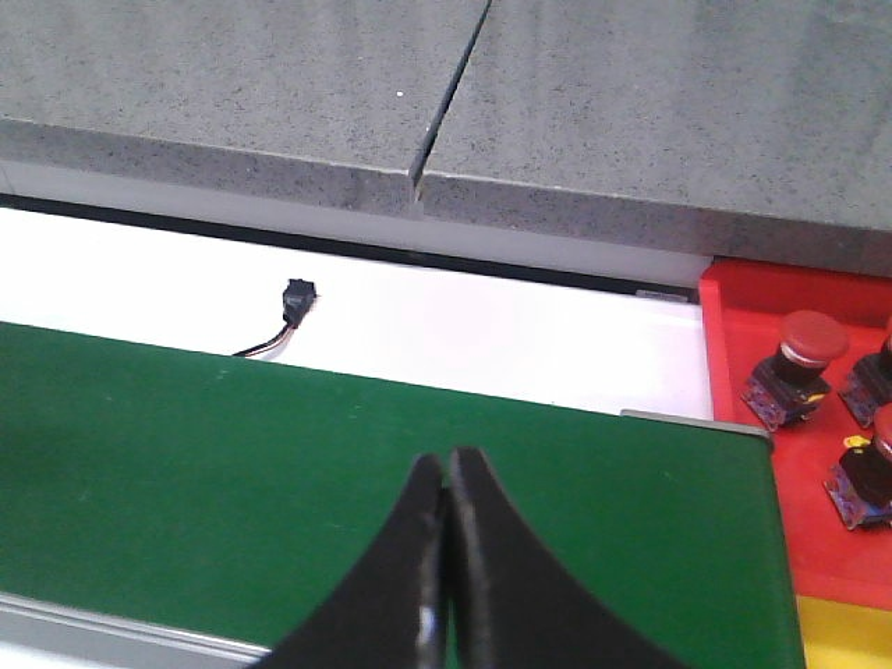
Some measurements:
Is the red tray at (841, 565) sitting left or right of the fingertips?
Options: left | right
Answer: right
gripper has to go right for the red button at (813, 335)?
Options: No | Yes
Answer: Yes
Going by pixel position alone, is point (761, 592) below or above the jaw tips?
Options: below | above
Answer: below
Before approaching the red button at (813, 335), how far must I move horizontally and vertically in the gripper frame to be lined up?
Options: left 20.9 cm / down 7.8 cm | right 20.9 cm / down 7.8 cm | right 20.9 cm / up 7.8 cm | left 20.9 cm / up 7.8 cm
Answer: right 20.9 cm / down 7.8 cm
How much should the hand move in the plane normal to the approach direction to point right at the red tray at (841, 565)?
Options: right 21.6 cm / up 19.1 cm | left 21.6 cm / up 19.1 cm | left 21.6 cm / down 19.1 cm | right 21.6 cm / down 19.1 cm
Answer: right 21.6 cm / down 19.1 cm
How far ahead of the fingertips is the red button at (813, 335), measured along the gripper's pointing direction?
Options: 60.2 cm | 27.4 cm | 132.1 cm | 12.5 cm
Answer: 27.4 cm
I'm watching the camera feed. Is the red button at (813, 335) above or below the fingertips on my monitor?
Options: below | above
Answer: above
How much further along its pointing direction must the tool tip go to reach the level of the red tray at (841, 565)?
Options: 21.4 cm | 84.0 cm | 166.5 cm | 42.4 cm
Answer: 21.4 cm
